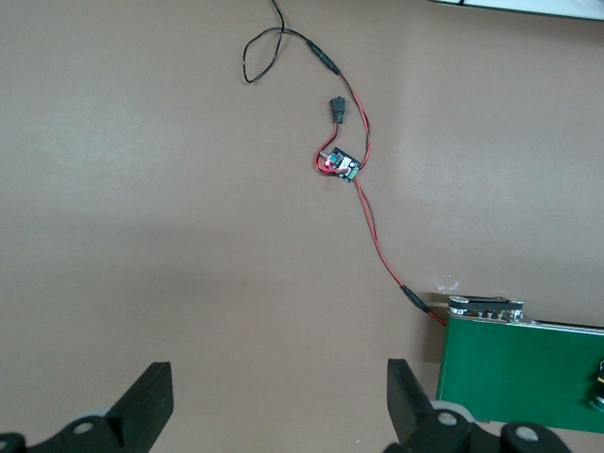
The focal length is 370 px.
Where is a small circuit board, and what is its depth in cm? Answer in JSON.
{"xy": [338, 160], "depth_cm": 56.4}
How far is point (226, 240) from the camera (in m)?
0.587
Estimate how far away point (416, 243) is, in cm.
58.4
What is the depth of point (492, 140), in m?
0.566
